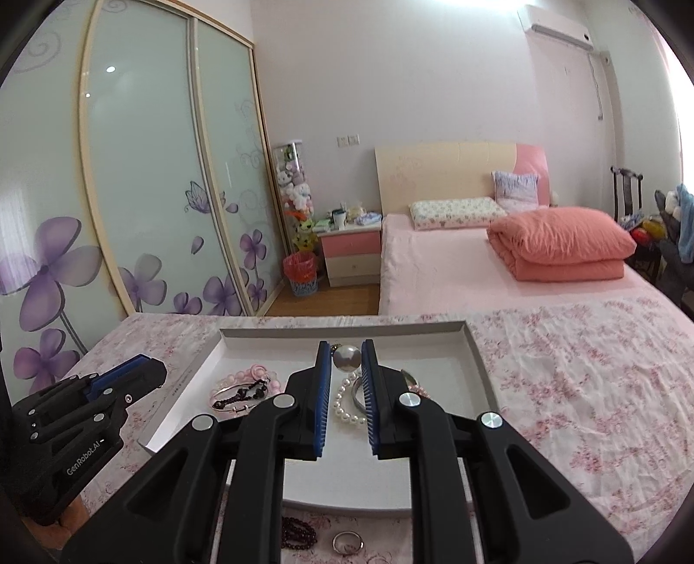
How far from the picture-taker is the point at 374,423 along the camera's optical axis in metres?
0.070

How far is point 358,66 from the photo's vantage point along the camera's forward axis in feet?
5.358

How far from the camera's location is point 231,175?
155.3cm

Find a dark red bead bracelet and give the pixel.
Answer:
[299, 534]

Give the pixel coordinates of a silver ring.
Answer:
(347, 542)

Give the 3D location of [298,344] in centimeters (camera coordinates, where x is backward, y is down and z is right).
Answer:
(-32.9, 7.9, -6.0)

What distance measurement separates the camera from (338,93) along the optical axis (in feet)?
5.790

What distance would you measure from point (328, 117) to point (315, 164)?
0.419 metres

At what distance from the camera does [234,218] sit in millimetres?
1597

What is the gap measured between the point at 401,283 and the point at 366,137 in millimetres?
1401

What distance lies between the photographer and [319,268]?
2186mm

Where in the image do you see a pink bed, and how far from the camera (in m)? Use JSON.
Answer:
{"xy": [477, 278], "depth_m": 1.048}

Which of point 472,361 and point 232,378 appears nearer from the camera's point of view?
point 472,361

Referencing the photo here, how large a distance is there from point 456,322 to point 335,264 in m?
1.761

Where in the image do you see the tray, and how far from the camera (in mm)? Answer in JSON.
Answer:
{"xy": [343, 333], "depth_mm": 319}

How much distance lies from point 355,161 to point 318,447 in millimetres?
2196

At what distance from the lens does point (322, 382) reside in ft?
0.280

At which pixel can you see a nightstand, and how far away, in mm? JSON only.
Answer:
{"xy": [351, 256], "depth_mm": 1976}

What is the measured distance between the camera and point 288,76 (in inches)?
67.97

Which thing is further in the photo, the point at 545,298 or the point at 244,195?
the point at 244,195

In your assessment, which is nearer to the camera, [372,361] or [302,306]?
[372,361]

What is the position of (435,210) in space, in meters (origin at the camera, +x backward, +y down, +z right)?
(-1.698, -0.480, 0.599)
